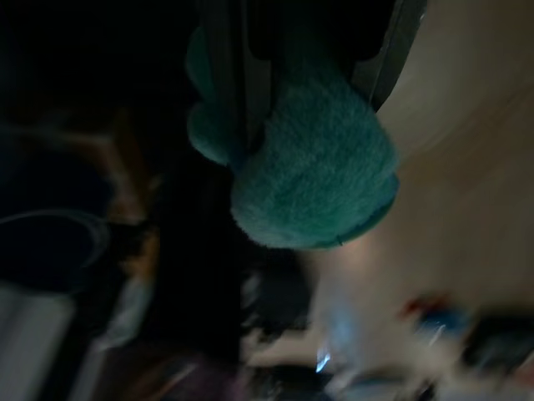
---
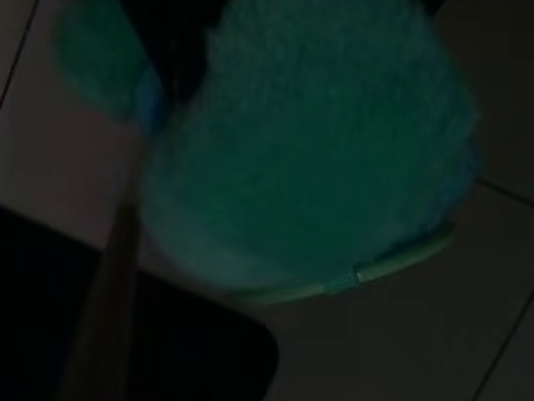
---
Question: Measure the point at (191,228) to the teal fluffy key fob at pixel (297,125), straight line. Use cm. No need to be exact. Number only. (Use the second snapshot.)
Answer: 2

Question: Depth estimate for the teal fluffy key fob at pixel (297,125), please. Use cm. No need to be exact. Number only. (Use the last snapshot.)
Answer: 7

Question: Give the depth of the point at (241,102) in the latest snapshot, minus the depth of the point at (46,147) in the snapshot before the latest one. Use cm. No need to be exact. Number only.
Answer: -82

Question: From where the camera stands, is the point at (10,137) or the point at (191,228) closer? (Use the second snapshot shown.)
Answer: point at (191,228)

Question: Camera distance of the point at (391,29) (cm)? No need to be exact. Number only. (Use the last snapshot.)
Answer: 7

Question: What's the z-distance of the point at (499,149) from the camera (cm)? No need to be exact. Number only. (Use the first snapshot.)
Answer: 24

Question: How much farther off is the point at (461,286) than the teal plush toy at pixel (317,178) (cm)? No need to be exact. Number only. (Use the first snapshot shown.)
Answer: 34

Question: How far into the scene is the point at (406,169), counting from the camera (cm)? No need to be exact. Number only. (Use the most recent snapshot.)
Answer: 8

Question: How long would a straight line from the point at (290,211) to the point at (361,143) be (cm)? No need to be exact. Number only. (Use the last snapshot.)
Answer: 1

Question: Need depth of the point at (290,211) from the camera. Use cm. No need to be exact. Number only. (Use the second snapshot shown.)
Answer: 8

